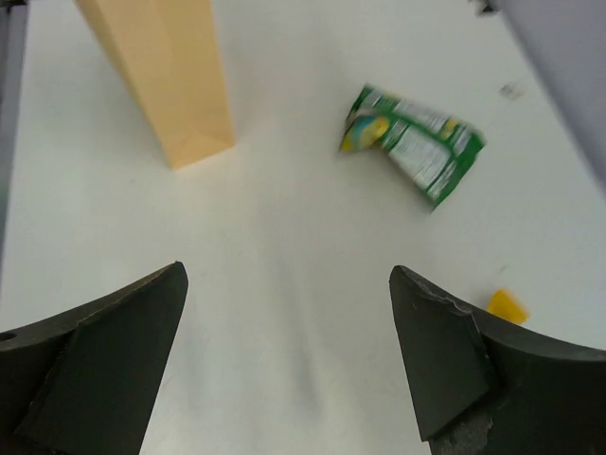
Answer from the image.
In the photo, does the green snack packet at (432, 146) appear to the left of the hand? Write 1 for yes and 0 for no. 0
Quick check: fingertips to the green snack packet at (432, 146), along the approach axis, how far? No need to be exact. Approx. 26 centimeters
